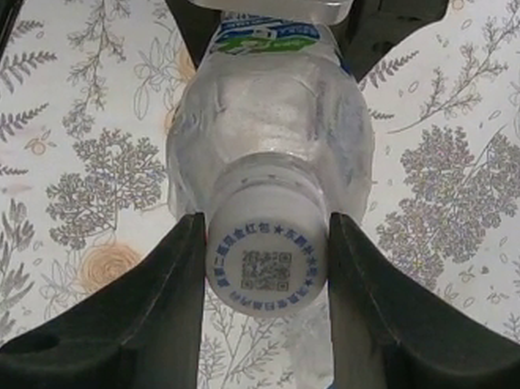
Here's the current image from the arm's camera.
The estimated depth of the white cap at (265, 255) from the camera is 13.1 centimetres.
